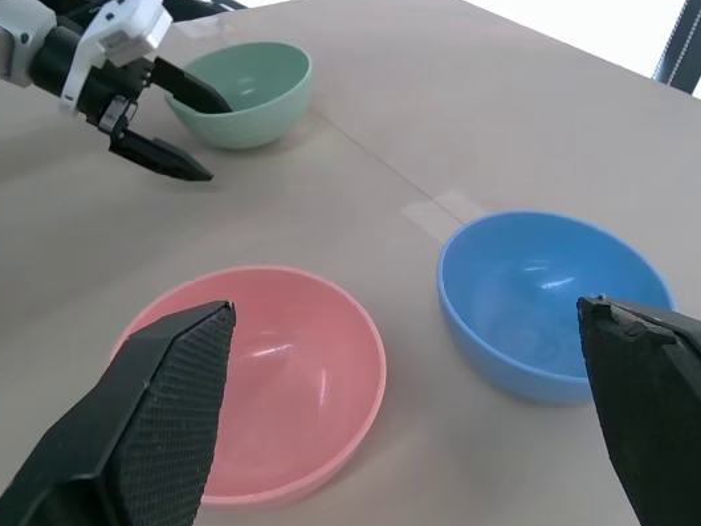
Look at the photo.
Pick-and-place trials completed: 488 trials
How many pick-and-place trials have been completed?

488 trials

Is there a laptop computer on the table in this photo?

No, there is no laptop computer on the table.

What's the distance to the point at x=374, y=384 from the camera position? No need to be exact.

25 cm

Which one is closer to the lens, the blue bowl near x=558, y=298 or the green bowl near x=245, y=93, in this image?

the blue bowl

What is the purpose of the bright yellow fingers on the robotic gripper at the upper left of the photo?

Those fingers are black, not yellow.

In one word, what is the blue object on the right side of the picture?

Bowl

